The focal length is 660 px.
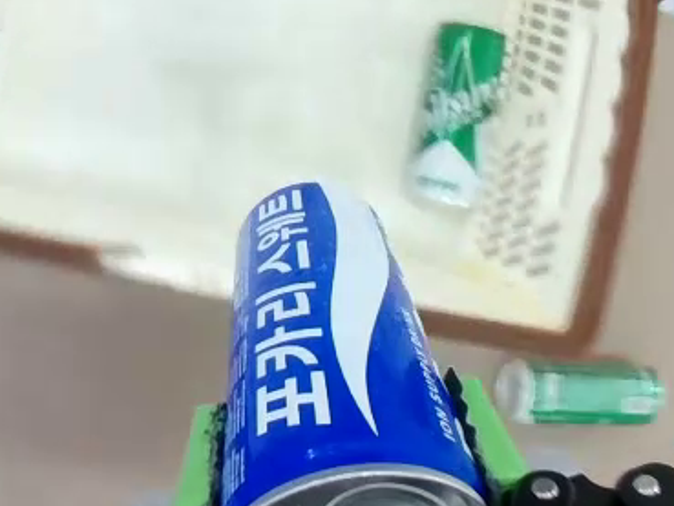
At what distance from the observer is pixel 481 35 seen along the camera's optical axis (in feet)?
1.45

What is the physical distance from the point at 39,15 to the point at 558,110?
1.218 ft

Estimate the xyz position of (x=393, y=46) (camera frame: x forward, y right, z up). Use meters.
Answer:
(0.482, 0.044, 0.155)

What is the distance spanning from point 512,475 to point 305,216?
103 millimetres

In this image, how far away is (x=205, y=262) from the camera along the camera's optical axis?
30.3cm

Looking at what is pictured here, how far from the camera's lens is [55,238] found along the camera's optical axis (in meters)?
0.28

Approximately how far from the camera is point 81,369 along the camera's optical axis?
484 mm

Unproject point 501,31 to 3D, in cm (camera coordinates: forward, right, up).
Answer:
(48.8, 13.0, 17.2)

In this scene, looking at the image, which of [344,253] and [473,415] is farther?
[344,253]

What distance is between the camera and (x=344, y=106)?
18.99 inches

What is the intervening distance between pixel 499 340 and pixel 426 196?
0.558 feet

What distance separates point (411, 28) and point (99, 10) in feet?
0.77

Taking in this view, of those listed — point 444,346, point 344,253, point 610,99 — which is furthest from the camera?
point 444,346

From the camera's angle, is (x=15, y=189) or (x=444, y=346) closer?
(x=15, y=189)

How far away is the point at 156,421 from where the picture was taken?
49.8 cm

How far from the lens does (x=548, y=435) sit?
1.801 ft

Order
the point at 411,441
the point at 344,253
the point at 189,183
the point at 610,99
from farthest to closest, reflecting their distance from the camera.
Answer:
the point at 189,183
the point at 610,99
the point at 344,253
the point at 411,441

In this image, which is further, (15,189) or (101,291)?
(101,291)

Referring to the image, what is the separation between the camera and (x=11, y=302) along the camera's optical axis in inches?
18.46

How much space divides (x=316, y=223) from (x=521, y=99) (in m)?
0.29

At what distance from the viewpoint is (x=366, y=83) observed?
482 millimetres

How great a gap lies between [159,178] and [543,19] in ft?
0.96

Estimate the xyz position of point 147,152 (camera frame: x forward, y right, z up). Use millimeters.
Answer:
(464, -138, 73)
